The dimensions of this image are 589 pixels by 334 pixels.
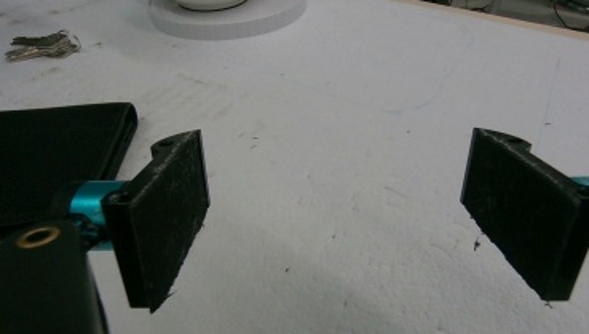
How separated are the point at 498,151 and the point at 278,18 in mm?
290

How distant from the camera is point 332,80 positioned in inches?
10.53

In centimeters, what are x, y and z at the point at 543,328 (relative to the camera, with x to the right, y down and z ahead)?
(9.7, 6.3, 13.0)

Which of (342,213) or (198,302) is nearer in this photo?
(198,302)

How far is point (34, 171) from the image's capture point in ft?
0.596

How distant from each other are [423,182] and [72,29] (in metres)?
0.372

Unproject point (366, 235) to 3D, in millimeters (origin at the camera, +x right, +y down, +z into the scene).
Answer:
(35, 33, 165)

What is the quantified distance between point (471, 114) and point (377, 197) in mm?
104

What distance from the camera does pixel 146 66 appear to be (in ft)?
0.970

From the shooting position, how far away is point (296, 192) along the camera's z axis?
0.613 feet

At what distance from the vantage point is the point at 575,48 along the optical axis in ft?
0.952

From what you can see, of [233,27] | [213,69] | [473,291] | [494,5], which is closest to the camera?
[473,291]

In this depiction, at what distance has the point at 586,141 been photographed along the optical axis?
0.206 metres

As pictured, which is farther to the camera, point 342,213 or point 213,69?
point 213,69

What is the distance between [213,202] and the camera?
18.5cm

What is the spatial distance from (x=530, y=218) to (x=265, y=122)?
6.89 inches

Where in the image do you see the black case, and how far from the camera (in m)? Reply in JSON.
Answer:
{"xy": [42, 162], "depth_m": 0.187}

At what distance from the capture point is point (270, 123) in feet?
0.757
